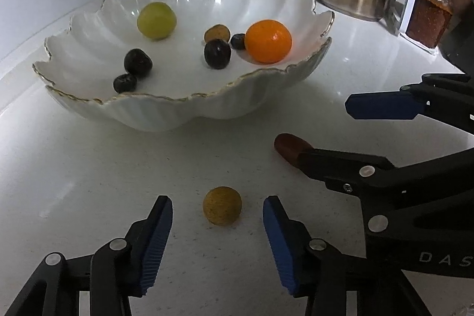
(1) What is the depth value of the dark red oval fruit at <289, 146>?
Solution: 14.9 centimeters
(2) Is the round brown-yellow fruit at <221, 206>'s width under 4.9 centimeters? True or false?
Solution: true
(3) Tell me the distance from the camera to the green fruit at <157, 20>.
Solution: 22.8 centimeters
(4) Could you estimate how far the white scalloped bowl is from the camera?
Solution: 11.2 centimeters
